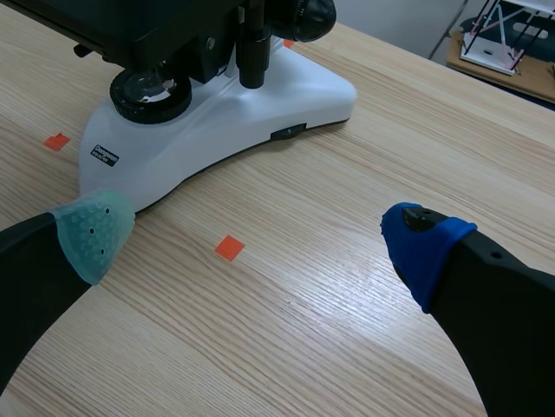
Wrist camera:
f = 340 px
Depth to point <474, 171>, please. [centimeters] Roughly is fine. It's 38 cm away.
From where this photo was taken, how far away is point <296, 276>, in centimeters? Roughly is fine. It's about 30 cm away.
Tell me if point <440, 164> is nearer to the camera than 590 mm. yes
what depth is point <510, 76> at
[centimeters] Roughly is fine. 97 cm.
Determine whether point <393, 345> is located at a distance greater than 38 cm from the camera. no
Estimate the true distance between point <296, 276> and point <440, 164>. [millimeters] Around 217 mm, point to point.
